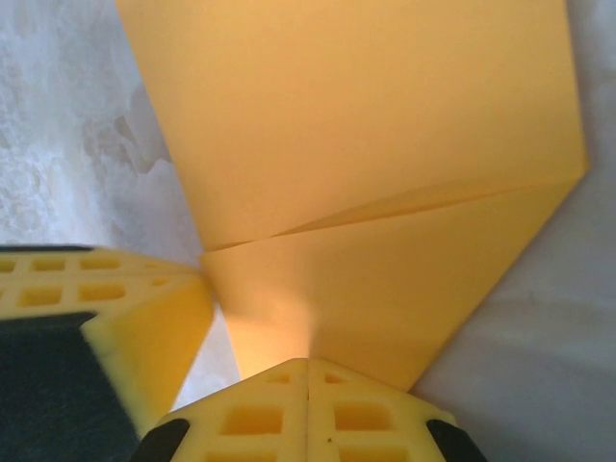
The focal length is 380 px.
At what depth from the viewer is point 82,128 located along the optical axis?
15.4cm

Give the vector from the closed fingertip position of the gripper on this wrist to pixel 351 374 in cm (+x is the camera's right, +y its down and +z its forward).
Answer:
(0.9, -0.6, -1.3)

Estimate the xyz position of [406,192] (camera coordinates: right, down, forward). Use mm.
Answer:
(17, -7, 65)

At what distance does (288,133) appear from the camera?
0.080m

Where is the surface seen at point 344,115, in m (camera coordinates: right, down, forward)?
(0.007, -0.022, 0.070)

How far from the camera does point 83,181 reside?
16.9cm

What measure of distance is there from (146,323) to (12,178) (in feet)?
0.812

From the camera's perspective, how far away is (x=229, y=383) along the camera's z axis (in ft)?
0.413

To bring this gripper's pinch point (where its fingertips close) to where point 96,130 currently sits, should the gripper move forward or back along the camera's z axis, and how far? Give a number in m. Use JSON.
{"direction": "forward", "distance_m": 0.052}

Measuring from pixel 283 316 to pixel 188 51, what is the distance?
0.071m

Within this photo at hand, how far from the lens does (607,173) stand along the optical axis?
1.85 inches

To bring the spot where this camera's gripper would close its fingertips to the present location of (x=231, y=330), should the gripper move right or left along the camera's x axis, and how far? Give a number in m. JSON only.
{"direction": "left", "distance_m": 0.024}

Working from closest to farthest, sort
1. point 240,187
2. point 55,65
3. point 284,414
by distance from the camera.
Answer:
1. point 284,414
2. point 240,187
3. point 55,65

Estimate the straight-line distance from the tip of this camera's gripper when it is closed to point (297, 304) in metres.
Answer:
0.019

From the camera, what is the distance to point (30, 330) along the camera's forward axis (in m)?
0.068

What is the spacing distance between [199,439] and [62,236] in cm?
20.0

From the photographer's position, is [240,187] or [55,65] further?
[55,65]

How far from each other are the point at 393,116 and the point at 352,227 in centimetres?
2.2

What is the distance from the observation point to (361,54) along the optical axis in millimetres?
65

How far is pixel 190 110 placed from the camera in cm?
10.1

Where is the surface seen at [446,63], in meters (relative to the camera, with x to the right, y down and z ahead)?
(0.021, -0.026, 0.056)

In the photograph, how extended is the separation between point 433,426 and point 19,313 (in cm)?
8.0

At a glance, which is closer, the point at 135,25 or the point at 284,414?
the point at 284,414

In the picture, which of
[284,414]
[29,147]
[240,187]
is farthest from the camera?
[29,147]

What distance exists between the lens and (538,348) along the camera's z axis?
0.058m

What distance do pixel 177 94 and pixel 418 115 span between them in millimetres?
71

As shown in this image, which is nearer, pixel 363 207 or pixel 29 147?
pixel 363 207
